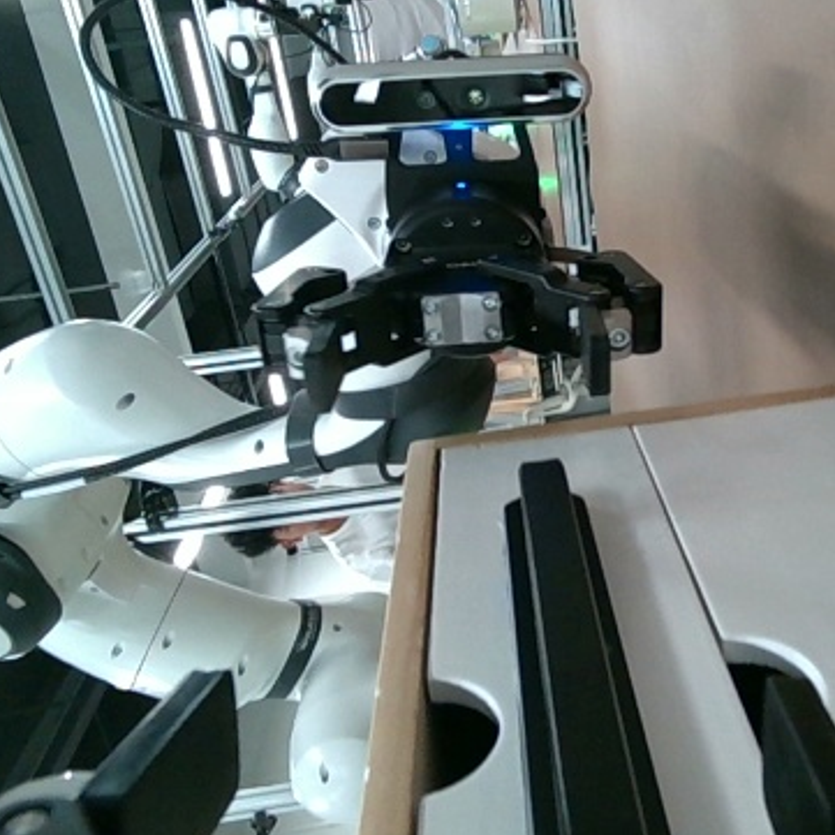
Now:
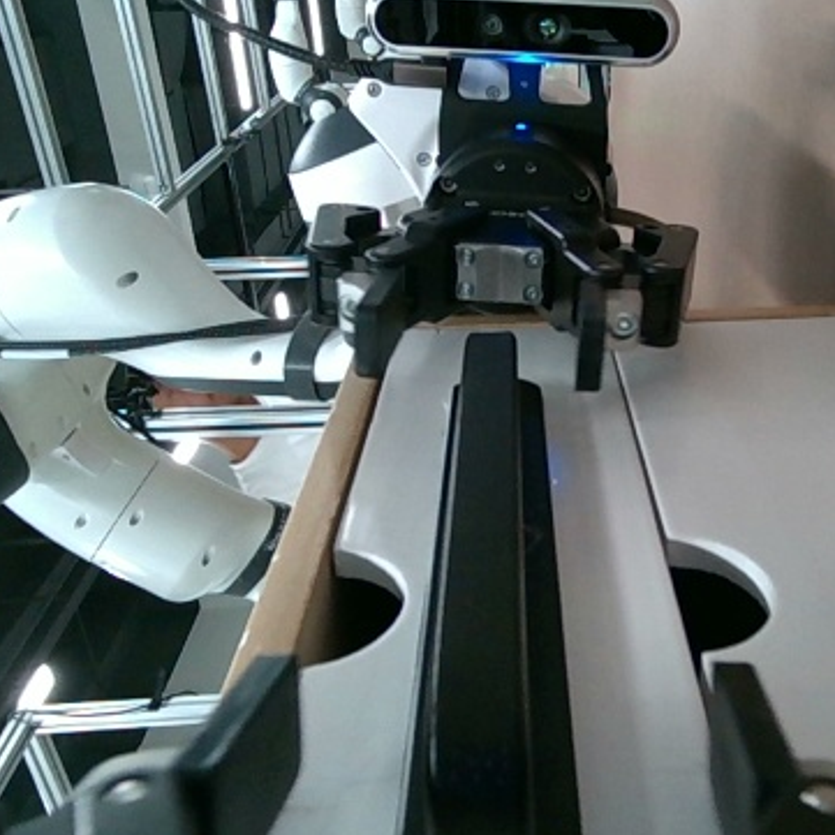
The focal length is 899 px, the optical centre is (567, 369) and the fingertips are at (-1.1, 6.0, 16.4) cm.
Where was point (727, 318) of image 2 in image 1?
[736, 407]
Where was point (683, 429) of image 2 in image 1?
[717, 527]
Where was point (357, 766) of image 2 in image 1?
out of view
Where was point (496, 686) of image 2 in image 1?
[609, 804]
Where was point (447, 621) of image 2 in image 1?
[556, 748]
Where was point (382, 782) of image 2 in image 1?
out of view
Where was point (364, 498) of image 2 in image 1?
[441, 623]
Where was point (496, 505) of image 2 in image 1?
[579, 628]
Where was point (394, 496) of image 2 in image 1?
[469, 617]
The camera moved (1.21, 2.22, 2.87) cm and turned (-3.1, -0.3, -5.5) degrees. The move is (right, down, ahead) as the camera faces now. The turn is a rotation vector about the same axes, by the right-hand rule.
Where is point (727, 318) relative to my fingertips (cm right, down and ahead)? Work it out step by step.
Same point in image 1: (736, 407)
Lens distortion: small
With the camera's turn undone = (736, 407) rotated by (3.1, 0.3, 5.5) degrees = (739, 375)
Shift in y = 375 - 318 = 57 px
Pixels from centre = 375 - 369 = 6 px
Depth = (focal length * move down - pixels from centre * move ahead) / shift = (899 * 2.22 - 6 * 2.87) / 57 = (1995.78 - 17.22) / 57 = 1978.56 / 57 = 34.7 cm
Right of the camera = (x - centre x) * depth / focal length = (727 - 567) * 34.7 / 899 = 6.2 cm
Down from the camera = (y - centre y) * depth / focal length = (318 - 369) * 34.7 / 899 = -2.0 cm
From the fingertips = (right, down, depth) - fingertips = (6.2, -2.0, 34.7) - (-1.1, 6.0, 16.4) = (7.3, -8.0, 18.3) cm
Would the fingertips close on that exact spot? no
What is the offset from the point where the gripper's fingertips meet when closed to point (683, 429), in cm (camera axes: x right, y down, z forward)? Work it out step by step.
Same point in image 1: (717, 527)
Lens distortion: small
With the camera's turn undone = (717, 527) rotated by (3.1, 0.3, 5.5) degrees = (707, 491)
Shift in y = 491 - 429 = 62 px
Pixels from centre = 491 - 369 = 122 px
Depth = (focal length * move down - pixels from centre * move ahead) / shift = (899 * 2.22 - 122 * 2.87) / 62 = (1995.78 - 350.14) / 62 = 1645.64 / 62 = 26.5 cm
Right of the camera = (x - centre x) * depth / focal length = (683 - 567) * 26.5 / 899 = 3.4 cm
Down from the camera = (y - centre y) * depth / focal length = (429 - 369) * 26.5 / 899 = 1.8 cm
From the fingertips = (right, down, depth) - fingertips = (3.4, 1.8, 26.5) - (-1.1, 6.0, 16.4) = (4.5, -4.2, 10.1) cm
Would the fingertips close on that exact spot? no
